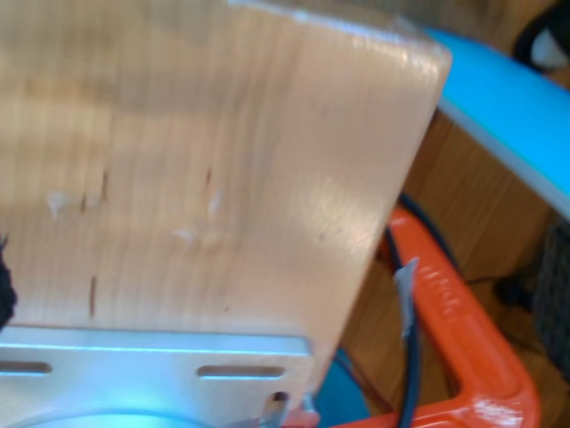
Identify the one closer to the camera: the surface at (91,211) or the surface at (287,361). The surface at (91,211).
